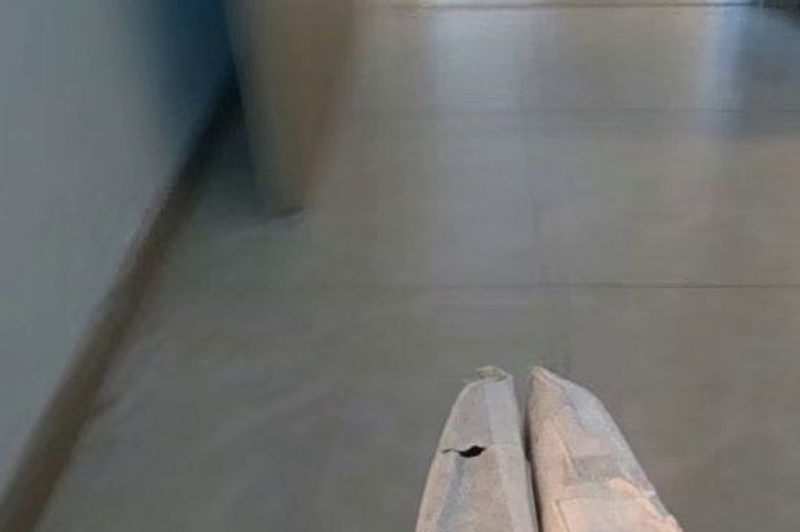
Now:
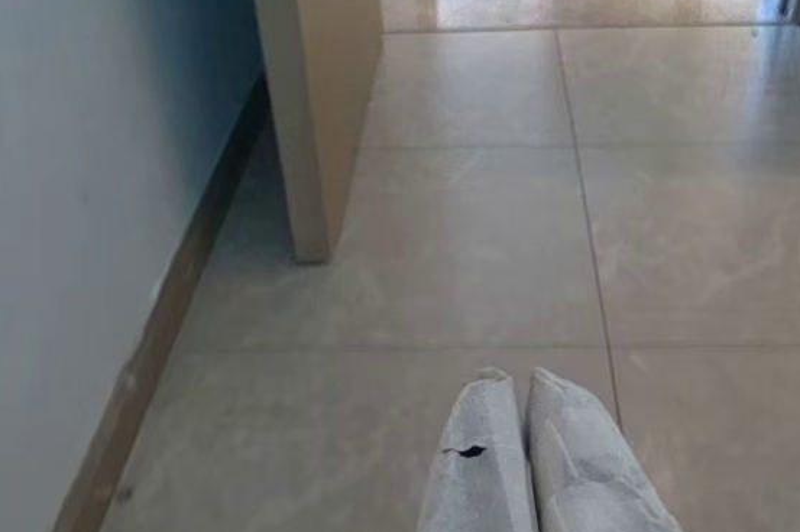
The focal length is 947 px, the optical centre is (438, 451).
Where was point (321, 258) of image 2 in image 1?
[293, 210]
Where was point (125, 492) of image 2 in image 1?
[103, 406]
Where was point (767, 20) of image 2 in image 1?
[730, 2]
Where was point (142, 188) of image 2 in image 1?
[129, 136]
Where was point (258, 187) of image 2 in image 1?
[240, 147]
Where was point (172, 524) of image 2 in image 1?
[153, 433]
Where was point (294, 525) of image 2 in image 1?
[262, 435]
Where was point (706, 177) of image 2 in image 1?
[659, 141]
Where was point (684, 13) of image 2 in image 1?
out of view
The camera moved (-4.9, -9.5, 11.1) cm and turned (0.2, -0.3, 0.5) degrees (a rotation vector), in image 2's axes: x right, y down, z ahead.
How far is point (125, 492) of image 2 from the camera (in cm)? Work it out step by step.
Match in image 1: (103, 406)
Lens distortion: small
With the camera's turn undone = (103, 406) rotated by (-0.2, 0.3, -0.5) degrees = (108, 412)
Parallax in y = 412 - 492 = -80 px
Pixels from centre = 412 - 451 = -39 px
Depth = (focal length * move down - pixels from centre * move ahead) / parallax = (947 * (-9.5) - (-39) * 11.1) / (-80) = (-8996.5 - (-432.9)) / (-80) = -8563.6 / (-80) = 107.0 cm
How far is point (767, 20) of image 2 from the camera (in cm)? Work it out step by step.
Match in image 1: (730, 2)
Lens distortion: small
With the camera's turn undone = (730, 2) rotated by (-0.2, 0.3, -0.5) degrees = (731, 3)
Parallax in x = 731 - 767 = -36 px
Pixels from centre = 731 - 438 = 293 px
Depth = (focal length * move right - pixels from centre * move ahead) / parallax = (947 * (-4.9) - 293 * 11.1) / (-36) = (-4640.3 - 3252.3) / (-36) = -7892.6 / (-36) = 219.2 cm
